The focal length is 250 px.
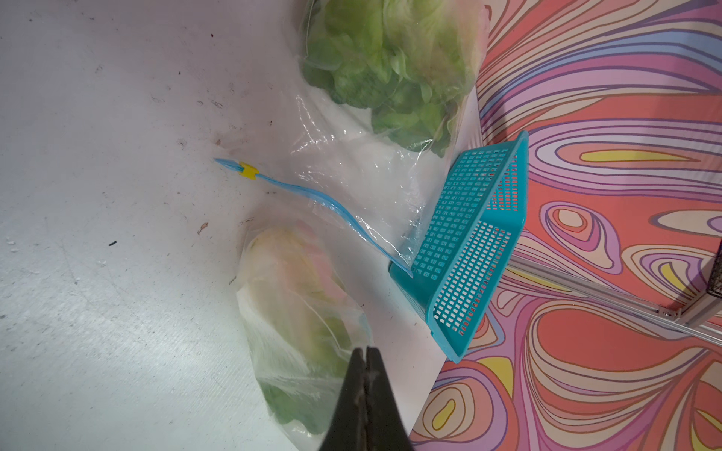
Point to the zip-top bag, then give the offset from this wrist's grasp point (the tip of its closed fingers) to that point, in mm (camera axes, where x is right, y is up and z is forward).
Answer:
[352,176], offset (-12, 103, 214)

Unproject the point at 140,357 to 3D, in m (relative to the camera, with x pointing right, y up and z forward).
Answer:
(-0.177, -0.102, 0.201)

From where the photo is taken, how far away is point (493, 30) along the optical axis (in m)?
0.427

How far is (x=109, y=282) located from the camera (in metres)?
0.177

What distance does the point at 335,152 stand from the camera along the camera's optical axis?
28.3 centimetres

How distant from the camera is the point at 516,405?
679mm

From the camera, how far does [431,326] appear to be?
1.114 ft

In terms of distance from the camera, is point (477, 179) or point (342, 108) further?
point (477, 179)

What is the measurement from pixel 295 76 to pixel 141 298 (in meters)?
0.212

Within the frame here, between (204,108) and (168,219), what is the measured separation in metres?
0.083

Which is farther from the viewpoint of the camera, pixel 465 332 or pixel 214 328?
pixel 465 332

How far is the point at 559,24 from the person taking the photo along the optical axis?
37.7 cm

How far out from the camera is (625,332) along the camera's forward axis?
67.4 cm

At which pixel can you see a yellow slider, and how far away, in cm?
[248, 170], 22.0 cm

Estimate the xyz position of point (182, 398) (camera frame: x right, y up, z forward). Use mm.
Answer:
(-166, -153, 233)

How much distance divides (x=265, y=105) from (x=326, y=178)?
0.092m

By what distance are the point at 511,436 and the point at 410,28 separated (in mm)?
869

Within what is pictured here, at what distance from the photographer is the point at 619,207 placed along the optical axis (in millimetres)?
535

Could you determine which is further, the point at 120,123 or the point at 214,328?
the point at 214,328
